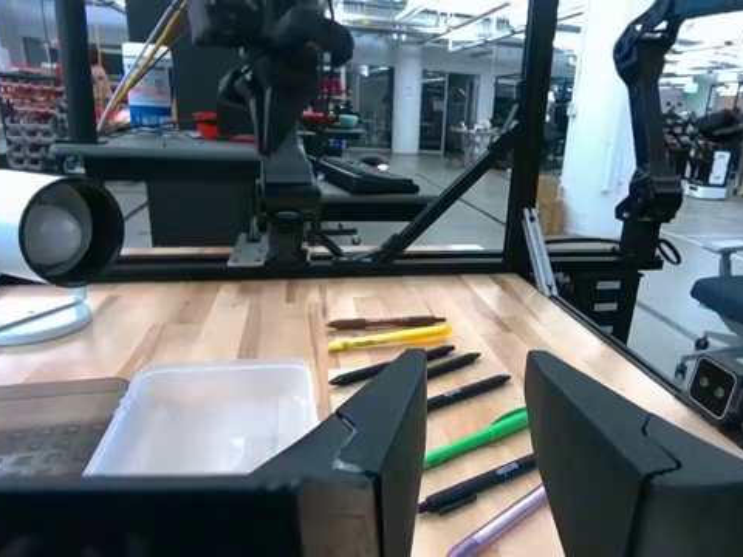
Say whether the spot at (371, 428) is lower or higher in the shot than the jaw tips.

In the shot, the spot at (371, 428) appears lower than the jaw tips.

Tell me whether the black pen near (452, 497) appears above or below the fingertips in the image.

The black pen near (452, 497) appears below the fingertips in the image.

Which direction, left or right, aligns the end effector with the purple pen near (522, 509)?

For the purple pen near (522, 509), it's right.

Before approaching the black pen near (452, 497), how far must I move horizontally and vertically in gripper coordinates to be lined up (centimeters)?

The in-plane displacement from the gripper axis to the black pen near (452, 497) amounts to 0.4 centimeters to the right and 20.2 centimeters down.

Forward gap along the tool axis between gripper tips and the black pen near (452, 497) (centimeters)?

Estimated 17.7 centimeters.

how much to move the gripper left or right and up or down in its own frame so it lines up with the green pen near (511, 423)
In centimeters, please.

It's 5.6 centimeters to the right and 20.1 centimeters down in the gripper's frame.

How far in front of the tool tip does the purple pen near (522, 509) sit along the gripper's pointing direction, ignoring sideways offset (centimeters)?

Roughly 16.6 centimeters.

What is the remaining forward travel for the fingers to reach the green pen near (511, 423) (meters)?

0.262 meters more.

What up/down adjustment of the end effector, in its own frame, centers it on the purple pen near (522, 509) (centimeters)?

Shift 20.1 centimeters down.

